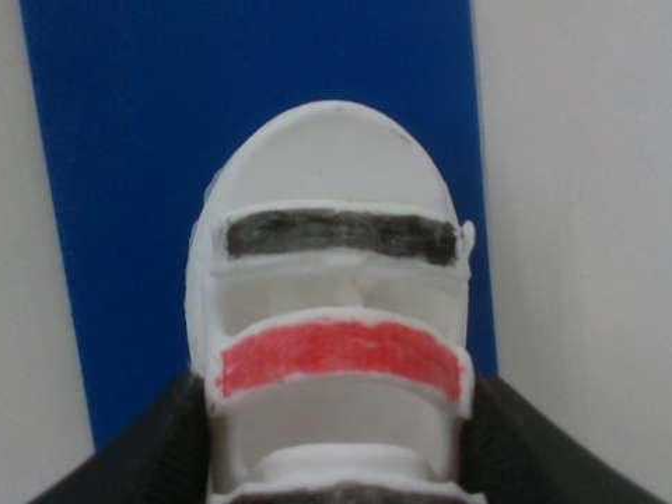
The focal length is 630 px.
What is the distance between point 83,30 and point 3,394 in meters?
0.085

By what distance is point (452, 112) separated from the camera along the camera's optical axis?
0.156 m

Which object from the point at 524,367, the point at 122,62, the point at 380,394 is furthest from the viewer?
the point at 524,367

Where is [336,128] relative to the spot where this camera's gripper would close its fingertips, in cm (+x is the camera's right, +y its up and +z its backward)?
(0.1, 5.7, -0.3)

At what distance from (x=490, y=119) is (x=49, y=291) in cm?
11.2

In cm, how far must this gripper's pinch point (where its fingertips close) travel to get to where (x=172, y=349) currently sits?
4.8

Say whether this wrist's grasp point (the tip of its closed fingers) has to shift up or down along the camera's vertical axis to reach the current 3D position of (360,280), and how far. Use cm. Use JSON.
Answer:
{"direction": "up", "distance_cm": 2.8}

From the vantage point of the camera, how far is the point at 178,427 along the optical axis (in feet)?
0.302

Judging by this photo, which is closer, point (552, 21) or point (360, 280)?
point (360, 280)

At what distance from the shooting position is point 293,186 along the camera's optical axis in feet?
0.384

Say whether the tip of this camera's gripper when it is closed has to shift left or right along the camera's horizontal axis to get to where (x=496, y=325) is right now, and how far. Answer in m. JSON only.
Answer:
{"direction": "right", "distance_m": 0.042}

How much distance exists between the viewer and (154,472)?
8.0 centimetres

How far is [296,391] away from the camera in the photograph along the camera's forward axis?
101 millimetres

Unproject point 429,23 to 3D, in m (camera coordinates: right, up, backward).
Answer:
(0.022, 0.054, -0.153)

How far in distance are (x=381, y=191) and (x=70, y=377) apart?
0.280ft

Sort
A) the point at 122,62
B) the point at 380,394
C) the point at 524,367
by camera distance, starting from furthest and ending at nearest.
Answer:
the point at 524,367, the point at 122,62, the point at 380,394

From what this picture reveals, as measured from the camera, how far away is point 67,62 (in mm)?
138

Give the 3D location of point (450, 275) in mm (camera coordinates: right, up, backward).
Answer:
(21, -4, -119)

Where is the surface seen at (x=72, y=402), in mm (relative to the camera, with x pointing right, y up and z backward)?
(-62, -35, -145)

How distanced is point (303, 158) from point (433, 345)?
4.2 centimetres

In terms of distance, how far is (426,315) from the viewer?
0.117 m

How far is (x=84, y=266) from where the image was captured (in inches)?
5.61

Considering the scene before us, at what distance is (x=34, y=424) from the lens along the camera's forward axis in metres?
0.144

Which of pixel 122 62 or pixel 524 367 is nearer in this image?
pixel 122 62

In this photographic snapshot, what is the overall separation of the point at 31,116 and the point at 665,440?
0.179m

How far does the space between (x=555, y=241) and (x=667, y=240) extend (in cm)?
3.0
